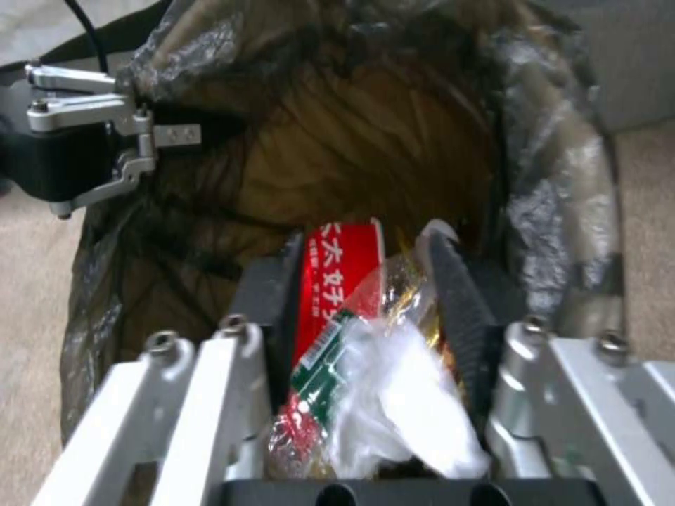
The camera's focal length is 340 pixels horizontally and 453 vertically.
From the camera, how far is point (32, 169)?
about 0.196m
